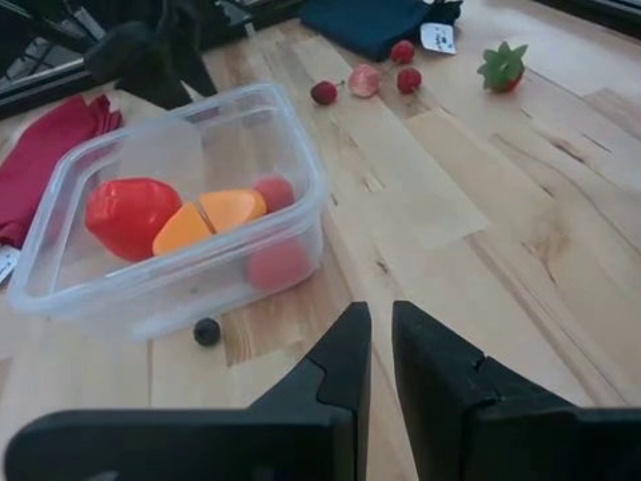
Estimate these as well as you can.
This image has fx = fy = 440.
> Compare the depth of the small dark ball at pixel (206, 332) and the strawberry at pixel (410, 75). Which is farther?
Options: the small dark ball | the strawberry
the strawberry
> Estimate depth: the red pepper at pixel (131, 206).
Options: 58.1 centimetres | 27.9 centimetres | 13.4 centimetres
27.9 centimetres
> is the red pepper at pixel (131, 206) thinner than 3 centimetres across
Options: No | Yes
No
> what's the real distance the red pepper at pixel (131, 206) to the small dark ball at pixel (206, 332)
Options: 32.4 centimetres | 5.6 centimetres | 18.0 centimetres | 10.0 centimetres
10.0 centimetres
